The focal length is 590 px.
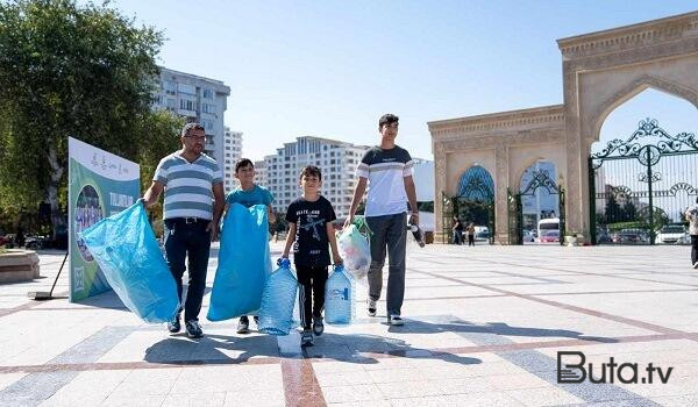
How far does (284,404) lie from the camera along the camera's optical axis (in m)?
2.91

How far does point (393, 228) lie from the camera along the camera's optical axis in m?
5.25

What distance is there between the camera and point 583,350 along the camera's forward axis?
154 inches

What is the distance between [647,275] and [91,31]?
22332 mm

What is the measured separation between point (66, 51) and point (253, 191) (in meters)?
21.5

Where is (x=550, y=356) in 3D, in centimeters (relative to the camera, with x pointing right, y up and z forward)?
(129, -98, 377)

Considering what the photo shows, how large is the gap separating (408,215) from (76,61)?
21.6 m

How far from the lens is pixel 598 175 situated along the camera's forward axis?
2339 centimetres

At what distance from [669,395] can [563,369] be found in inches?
24.2

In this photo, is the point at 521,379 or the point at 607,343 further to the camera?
the point at 607,343

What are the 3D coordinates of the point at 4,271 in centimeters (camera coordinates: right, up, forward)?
(-585, -115, 1001)

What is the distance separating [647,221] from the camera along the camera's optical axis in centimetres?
2248

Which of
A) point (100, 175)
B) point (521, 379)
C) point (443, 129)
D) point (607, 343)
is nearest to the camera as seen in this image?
point (521, 379)

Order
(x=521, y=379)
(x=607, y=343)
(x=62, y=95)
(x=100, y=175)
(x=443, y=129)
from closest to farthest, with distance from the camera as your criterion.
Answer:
1. (x=521, y=379)
2. (x=607, y=343)
3. (x=100, y=175)
4. (x=62, y=95)
5. (x=443, y=129)

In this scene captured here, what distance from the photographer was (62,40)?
23.1m

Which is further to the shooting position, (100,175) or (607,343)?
(100,175)

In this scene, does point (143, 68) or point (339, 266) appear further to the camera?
point (143, 68)

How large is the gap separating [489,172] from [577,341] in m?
23.4

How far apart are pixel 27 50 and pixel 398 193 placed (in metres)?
22.3

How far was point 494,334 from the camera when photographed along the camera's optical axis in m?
4.55

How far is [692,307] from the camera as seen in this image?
5.71 m

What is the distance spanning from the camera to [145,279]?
451 centimetres

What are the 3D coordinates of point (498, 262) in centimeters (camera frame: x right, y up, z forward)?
(351, -138, 1387)
